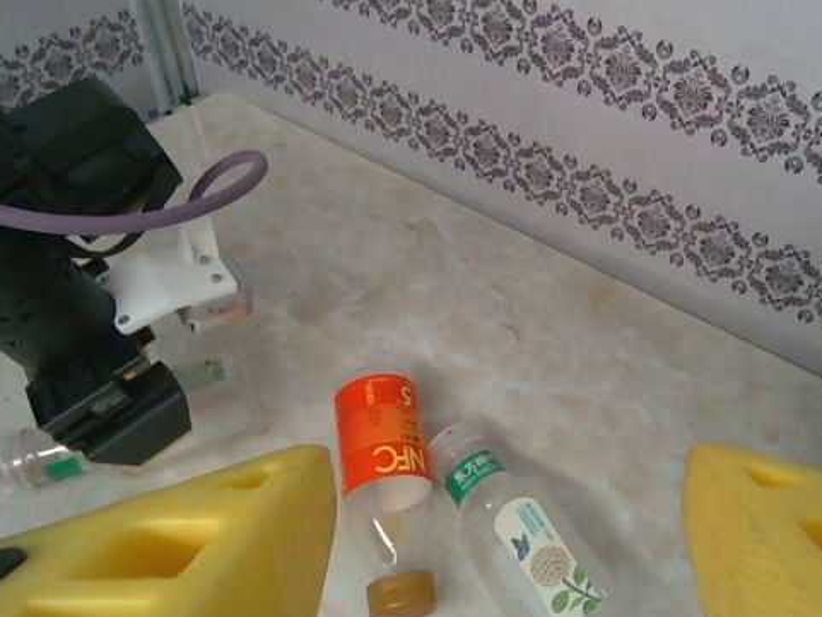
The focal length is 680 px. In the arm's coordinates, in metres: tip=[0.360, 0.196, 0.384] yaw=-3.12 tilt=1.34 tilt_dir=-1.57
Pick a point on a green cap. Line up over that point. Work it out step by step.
Green cap: pixel (474, 475)
Where the gripper would land: below the image
Gap right in the image ≈ 0.002 m
Gap up in the image ≈ 0.187 m
Image right, in the arm's axes = (cos(yaw), sin(yaw)) = (cos(-3.12), sin(-3.12)) = (-1.000, -0.022)
Image up, in the arm's axes = (-sin(yaw), cos(yaw)) = (0.022, -1.000)
Move = gap right × image right + gap up × image up = 0.002 × (-1.000, -0.022) + 0.187 × (0.022, -1.000) = (0.002, -0.187) m
Target = tip + move = (0.360, 0.196) + (0.002, -0.187) = (0.362, 0.009) m
Distance to move = √(0.002² + (-0.187)²) = 0.187 m
Lined up already (within 0.02 m)? 0.187 ≥ 0.02, so no
